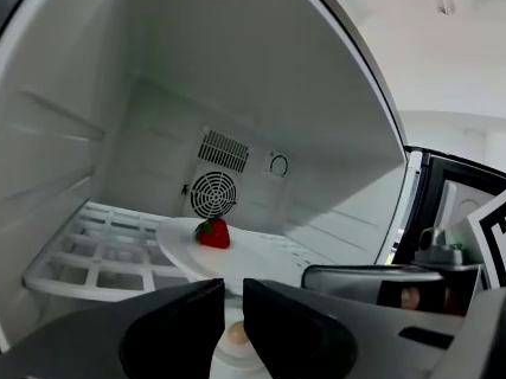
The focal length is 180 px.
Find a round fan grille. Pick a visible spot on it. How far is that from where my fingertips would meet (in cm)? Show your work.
Where the fingertips would meet: pixel (245, 276), depth ≈ 11.0 cm
Round fan grille: pixel (215, 191), depth ≈ 28.0 cm
Forward = object depth - fingertip depth = 28.0 - 11.0 = 17.0 cm
Right of the fingertips ≈ -3.7 cm
Down from the fingertips ≈ -5.7 cm
Total distance = √(forward² + right² + down²) = √(17.0² + (-3.7)² + (-5.7)²) = 18.3 cm
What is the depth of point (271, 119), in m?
0.241
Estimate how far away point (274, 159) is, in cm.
33.9
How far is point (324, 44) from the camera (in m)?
0.093
